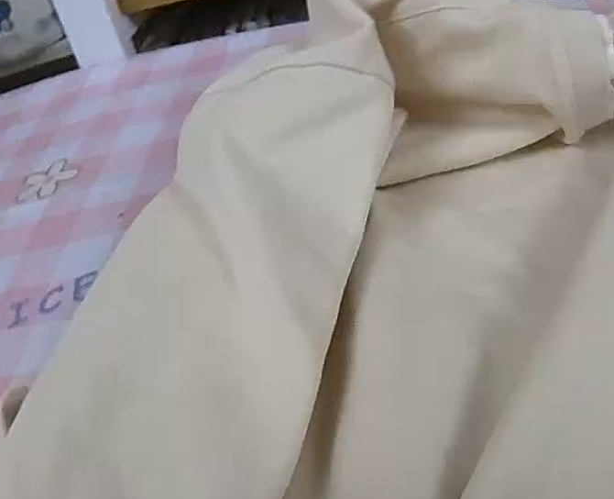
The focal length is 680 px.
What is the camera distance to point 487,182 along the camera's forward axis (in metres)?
0.264

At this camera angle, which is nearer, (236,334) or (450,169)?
(236,334)

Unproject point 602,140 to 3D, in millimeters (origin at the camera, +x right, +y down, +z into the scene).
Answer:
(124, -50, 271)

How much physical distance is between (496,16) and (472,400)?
0.493 feet

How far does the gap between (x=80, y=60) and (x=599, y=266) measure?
0.416m

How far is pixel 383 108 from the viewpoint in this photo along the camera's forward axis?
0.235 m

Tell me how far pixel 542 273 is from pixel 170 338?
12.2 centimetres

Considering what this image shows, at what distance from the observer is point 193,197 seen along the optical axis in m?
0.223

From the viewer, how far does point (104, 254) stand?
28.8cm

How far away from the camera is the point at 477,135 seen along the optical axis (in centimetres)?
26.9

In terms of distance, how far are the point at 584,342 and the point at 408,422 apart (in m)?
0.055

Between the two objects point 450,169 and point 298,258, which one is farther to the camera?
point 450,169

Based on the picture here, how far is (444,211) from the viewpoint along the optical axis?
0.255m

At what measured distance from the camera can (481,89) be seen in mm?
259

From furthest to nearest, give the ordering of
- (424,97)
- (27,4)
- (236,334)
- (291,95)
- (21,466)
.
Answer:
(27,4) > (424,97) > (291,95) > (236,334) > (21,466)

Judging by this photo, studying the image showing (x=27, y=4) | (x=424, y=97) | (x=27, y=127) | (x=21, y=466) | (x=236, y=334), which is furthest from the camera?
(x=27, y=4)

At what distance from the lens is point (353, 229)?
0.705ft

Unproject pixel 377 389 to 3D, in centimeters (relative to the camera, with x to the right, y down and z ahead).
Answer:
(2.1, 4.1, 19.7)

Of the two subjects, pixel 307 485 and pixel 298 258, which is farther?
pixel 298 258

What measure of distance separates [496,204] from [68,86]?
1.117 feet

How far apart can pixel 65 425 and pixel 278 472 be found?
0.062 meters

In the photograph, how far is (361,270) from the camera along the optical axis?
240mm

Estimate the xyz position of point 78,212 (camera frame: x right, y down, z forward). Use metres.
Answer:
(-0.112, -0.021, 0.323)
